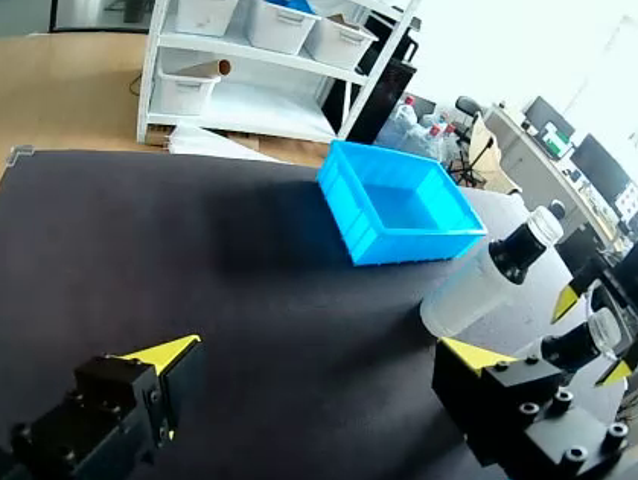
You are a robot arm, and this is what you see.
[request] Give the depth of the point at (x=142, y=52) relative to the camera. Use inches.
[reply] 77 in
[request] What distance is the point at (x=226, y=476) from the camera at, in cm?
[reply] 19 cm
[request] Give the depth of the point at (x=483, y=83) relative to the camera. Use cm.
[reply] 219 cm
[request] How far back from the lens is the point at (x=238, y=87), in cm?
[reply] 173 cm
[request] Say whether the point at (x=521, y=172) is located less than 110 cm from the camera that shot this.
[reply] no
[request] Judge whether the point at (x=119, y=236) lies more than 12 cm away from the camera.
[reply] yes
